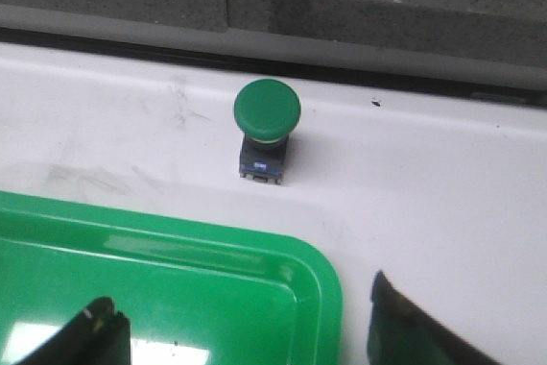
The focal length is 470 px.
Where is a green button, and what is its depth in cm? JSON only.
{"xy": [266, 107], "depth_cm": 26.3}
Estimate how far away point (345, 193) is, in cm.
32.2
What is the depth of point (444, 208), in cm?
31.8
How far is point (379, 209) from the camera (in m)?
0.32
